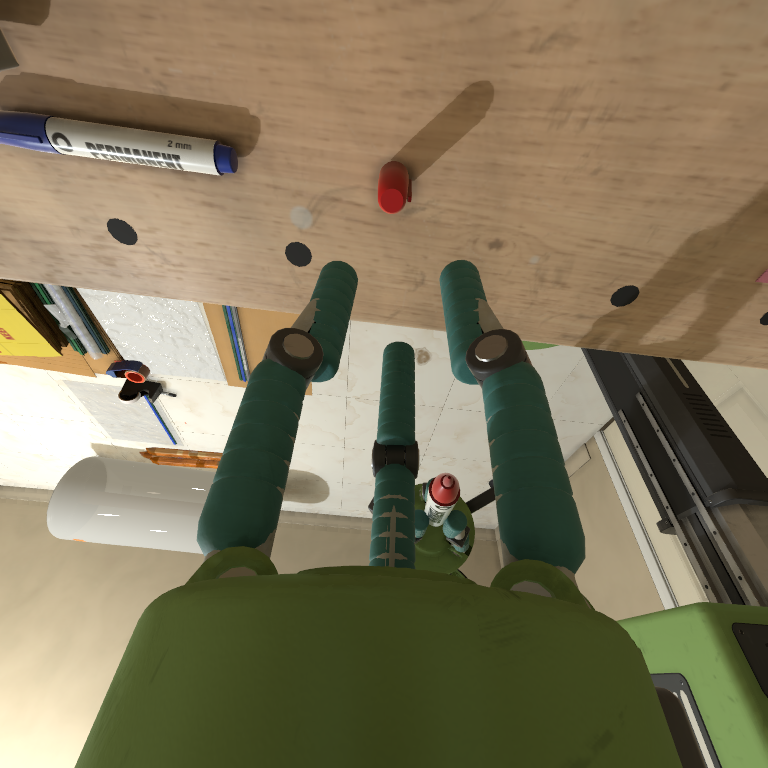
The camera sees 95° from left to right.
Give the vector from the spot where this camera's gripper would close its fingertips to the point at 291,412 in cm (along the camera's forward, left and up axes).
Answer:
(-5.0, 2.6, -2.8)

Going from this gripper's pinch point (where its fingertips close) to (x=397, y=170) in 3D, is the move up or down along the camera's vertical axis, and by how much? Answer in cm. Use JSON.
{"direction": "up", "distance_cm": 9.4}

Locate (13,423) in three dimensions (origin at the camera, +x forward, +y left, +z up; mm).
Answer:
(2123, 2259, -241)

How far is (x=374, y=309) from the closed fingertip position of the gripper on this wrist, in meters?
0.155

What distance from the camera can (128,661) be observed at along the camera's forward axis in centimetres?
4.2

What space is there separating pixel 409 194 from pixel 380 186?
0.016 m

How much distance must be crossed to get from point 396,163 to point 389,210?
3.3 centimetres

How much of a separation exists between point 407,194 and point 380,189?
1.8 cm

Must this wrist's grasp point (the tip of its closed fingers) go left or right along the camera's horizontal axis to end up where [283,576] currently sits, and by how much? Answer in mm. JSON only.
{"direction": "left", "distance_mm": 16}

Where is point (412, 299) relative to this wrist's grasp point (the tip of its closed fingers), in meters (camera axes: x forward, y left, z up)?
(0.141, -0.017, 0.043)

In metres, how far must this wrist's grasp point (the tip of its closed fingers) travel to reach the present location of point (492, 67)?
0.144

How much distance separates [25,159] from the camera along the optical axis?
0.207 meters

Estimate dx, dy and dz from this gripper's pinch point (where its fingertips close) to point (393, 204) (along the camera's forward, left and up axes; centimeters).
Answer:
(5.6, 0.0, 7.3)

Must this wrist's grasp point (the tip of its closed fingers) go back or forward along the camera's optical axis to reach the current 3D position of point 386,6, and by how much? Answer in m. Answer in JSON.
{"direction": "forward", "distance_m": 0.026}

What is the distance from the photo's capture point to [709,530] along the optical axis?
532mm

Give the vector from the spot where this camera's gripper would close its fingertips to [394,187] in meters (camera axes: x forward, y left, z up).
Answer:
(0.051, 0.000, 0.079)

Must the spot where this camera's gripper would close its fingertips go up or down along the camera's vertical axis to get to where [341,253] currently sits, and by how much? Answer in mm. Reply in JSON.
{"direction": "up", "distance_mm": 69}

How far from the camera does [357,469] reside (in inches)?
92.90

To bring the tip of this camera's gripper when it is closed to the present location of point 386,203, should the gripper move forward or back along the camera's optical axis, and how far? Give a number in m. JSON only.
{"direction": "forward", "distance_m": 0.056}

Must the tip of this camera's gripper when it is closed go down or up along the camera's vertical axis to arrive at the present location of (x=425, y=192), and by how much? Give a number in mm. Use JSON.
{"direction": "up", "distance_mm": 94}
